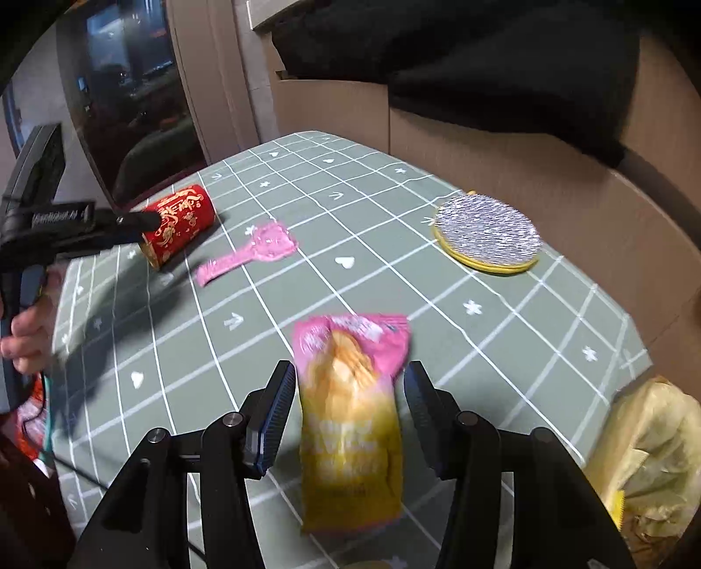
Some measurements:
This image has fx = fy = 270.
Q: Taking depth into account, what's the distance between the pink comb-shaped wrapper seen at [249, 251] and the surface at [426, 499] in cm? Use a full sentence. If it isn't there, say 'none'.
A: Going straight from the pink comb-shaped wrapper seen at [249, 251] to the surface at [426, 499] covers 23.3 cm.
